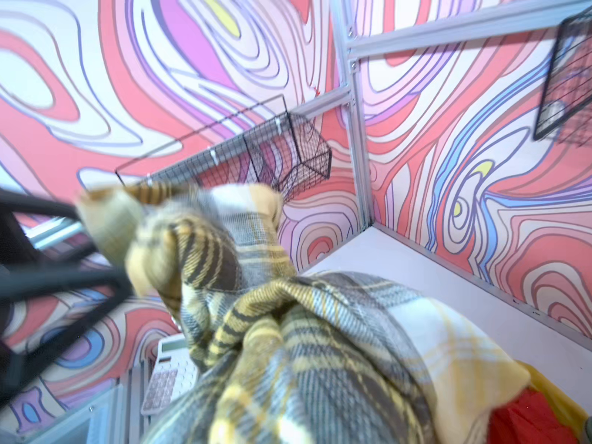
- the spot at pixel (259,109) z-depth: 547 mm
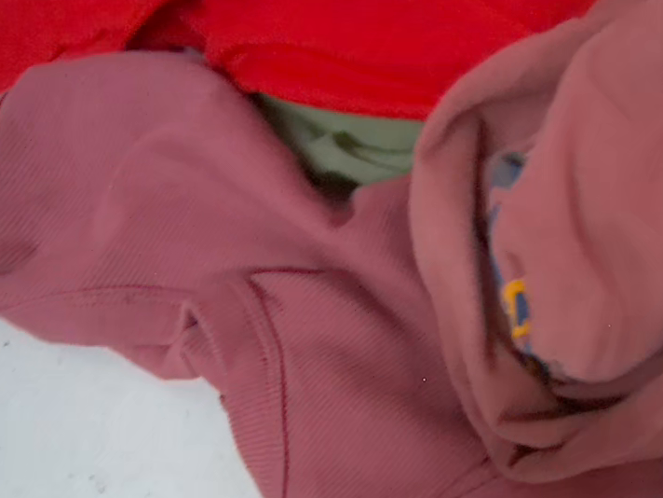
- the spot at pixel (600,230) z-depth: 117 mm
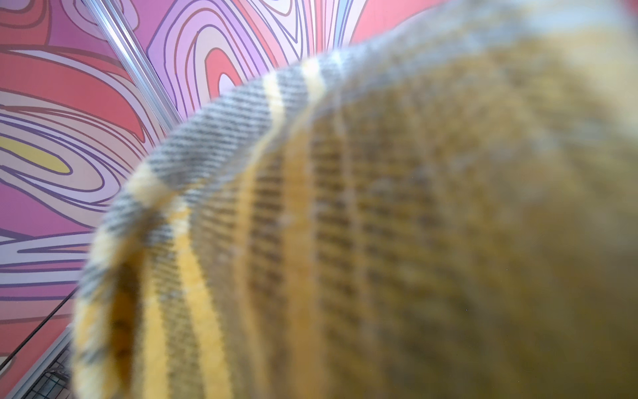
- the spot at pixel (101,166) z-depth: 380 mm
